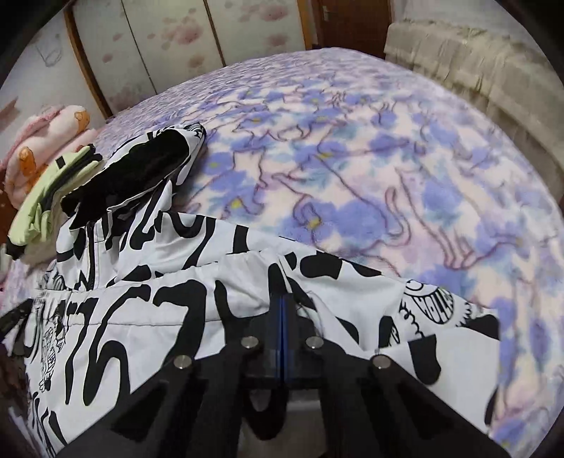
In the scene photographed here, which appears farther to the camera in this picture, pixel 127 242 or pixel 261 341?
pixel 127 242

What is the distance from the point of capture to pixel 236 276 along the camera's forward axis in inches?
5.00

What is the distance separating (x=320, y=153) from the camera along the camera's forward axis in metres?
0.196

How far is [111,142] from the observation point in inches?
21.75

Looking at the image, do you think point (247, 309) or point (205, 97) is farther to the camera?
point (205, 97)

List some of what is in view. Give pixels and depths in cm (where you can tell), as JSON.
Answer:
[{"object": "jacket", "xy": [159, 299], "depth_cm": 12.9}, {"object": "beige couch", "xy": [494, 81]}]

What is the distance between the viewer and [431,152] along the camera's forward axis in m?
0.173

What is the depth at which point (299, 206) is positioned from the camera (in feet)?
0.516

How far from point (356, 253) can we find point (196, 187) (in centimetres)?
16.0

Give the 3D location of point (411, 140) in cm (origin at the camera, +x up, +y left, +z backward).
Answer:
(11.5, -14.6, -18.9)

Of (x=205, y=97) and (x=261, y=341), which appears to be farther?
(x=205, y=97)

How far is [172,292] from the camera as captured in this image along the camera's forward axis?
13.1 centimetres

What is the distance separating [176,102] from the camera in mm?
571

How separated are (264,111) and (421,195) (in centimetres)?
25.8

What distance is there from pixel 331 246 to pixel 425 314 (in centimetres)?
7.2

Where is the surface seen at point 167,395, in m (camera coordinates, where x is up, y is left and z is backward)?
(-0.043, 0.032, -0.042)

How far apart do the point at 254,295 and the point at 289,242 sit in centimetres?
3.9

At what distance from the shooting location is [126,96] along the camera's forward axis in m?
1.293
